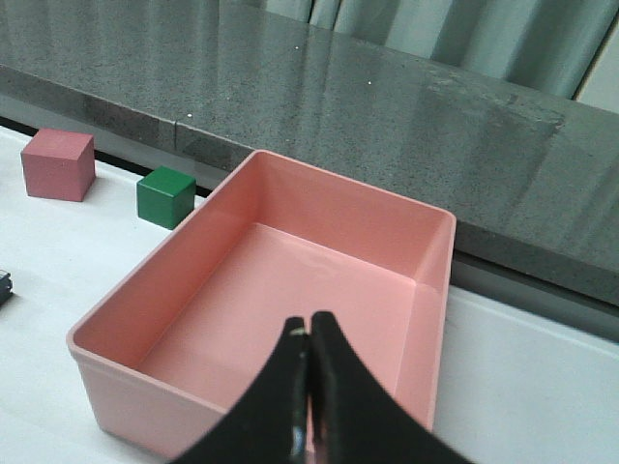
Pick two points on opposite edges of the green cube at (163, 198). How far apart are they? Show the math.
Actual size ≈ 6.7 cm
Edge pixels: (155, 223), (174, 170)
Size in the image = √((174 - 155)² + (223 - 170)²) = 56 px
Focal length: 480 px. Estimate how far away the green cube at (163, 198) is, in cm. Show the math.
Depth = focal length · actual size / size in the image = 480 · 6.7 / 56 = 57.4 cm
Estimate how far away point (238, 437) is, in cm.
6.7
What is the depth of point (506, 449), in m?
0.418
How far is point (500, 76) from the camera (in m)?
1.059
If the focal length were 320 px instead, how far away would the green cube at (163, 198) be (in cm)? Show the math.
Depth = focal length · actual size / size in the image = 320 · 6.7 / 56 = 38.3 cm
